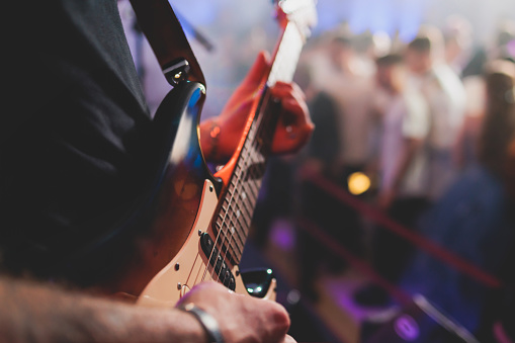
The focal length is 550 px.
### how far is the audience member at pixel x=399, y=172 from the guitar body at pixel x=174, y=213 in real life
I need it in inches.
Straight-line distance, the guitar body at pixel x=174, y=213 to the audience member at pixel x=399, y=172: 76.6 in.

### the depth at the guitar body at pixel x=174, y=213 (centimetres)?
From the viewpoint of this photo, the guitar body at pixel x=174, y=213 is 76.4 cm away.

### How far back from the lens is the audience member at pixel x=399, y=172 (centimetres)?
The range from the camera to the audience member at pixel x=399, y=172 is 255.2 cm.

